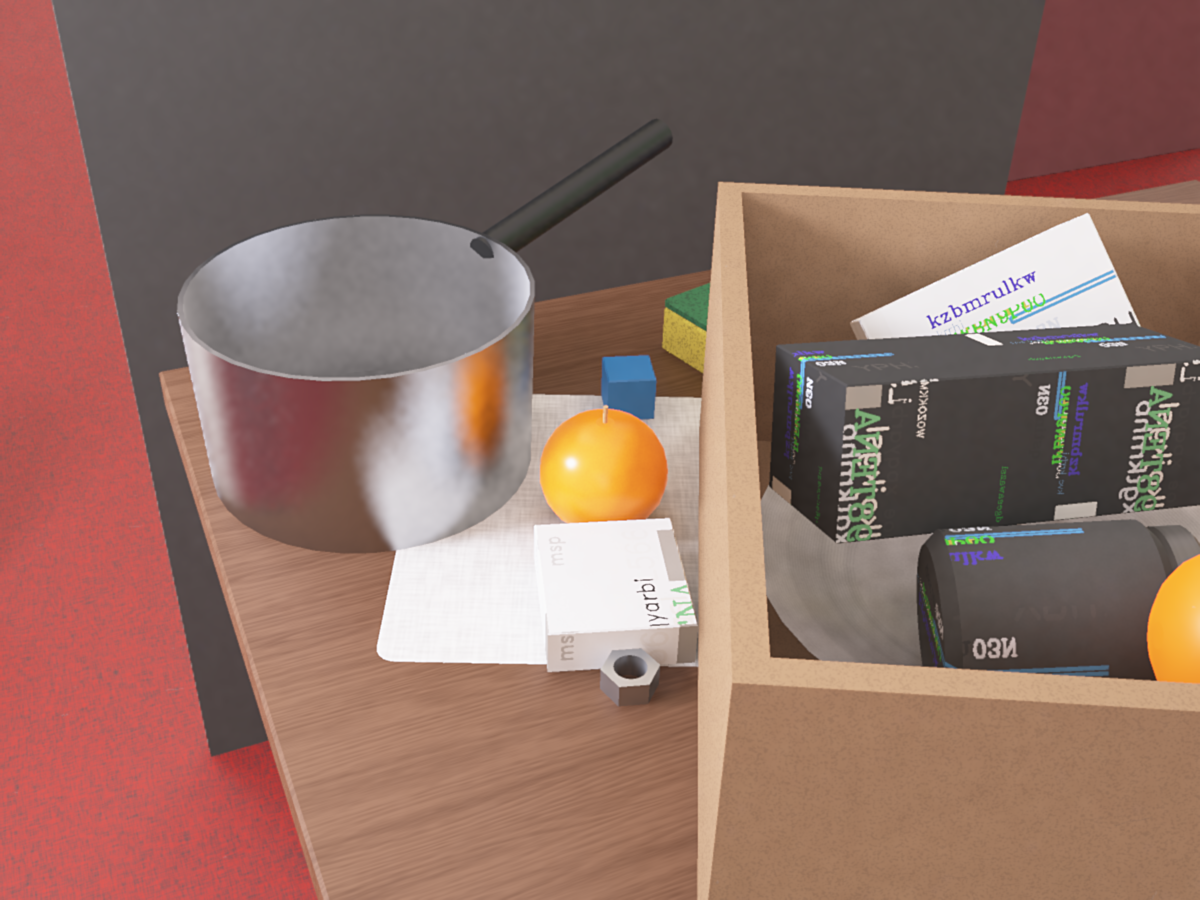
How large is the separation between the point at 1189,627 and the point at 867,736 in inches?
5.10

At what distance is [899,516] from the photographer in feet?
1.859

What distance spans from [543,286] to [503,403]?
56.7 centimetres

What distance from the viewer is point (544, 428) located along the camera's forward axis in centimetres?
84.4

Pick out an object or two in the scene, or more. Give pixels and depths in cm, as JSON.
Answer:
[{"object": "box", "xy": [613, 593], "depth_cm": 67.3}, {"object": "pot", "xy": [376, 321], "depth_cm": 87.0}]

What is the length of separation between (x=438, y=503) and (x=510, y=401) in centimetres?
7.0

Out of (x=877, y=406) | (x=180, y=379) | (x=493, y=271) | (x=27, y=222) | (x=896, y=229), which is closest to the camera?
(x=877, y=406)

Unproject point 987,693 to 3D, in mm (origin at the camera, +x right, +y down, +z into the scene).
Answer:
(123, 77, 419)

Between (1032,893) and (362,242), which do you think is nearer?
(1032,893)

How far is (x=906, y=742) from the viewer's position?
43.1 centimetres

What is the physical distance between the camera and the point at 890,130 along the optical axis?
1355 mm

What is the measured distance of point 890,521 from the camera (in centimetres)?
56.6

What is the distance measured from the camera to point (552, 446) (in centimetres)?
73.1

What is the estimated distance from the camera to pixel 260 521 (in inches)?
29.19

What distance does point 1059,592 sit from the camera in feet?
1.715

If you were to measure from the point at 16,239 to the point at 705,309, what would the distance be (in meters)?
1.970

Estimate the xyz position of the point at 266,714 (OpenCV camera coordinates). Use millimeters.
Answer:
(-161, 128, 638)

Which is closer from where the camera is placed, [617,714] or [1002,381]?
[1002,381]
